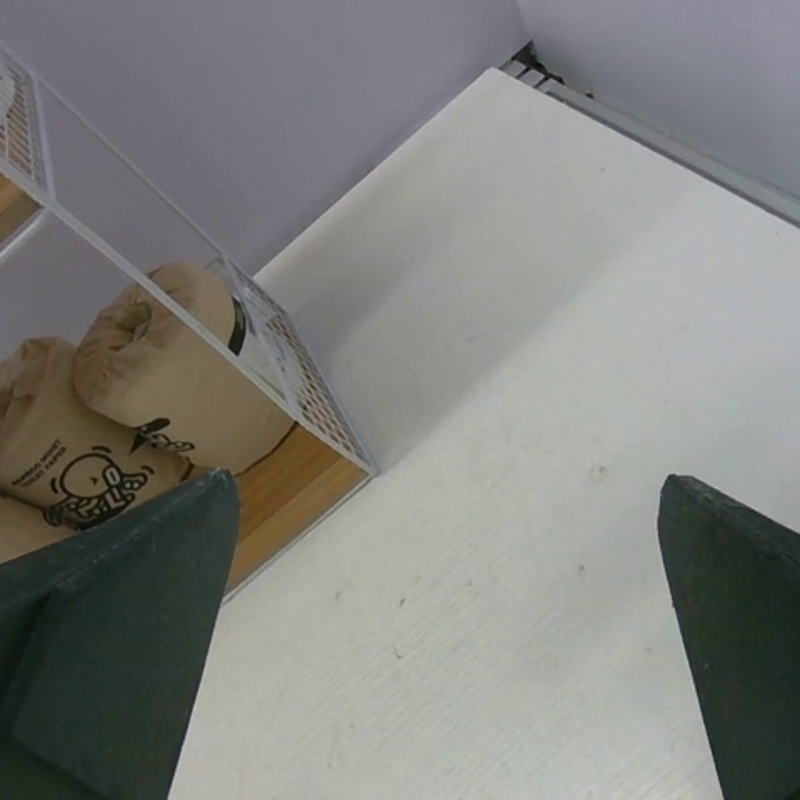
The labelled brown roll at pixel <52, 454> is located 15.6 inches from the end effector's fingertips.
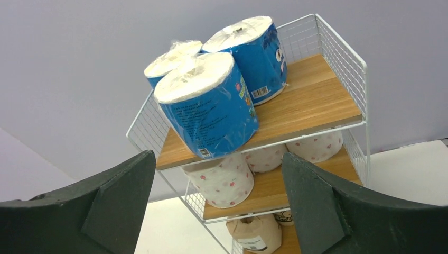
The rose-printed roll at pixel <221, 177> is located 9.9 inches from the end effector's fingertips.
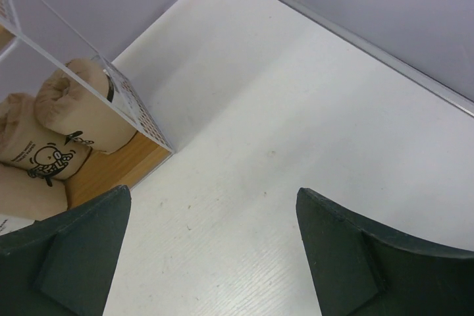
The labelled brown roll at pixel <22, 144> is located 14.4 inches from the end effector's fingertips.
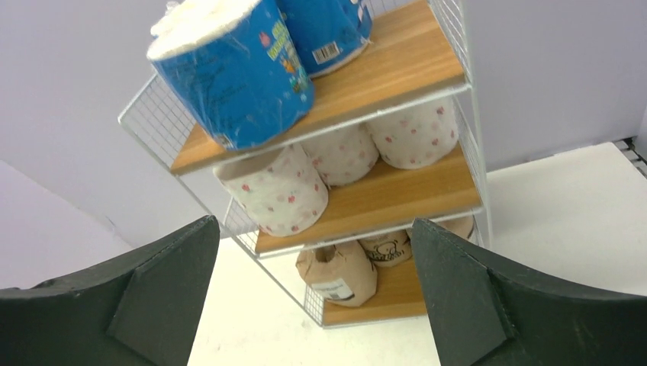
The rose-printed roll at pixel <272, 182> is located 9.3 inches from the end effector's fingertips.
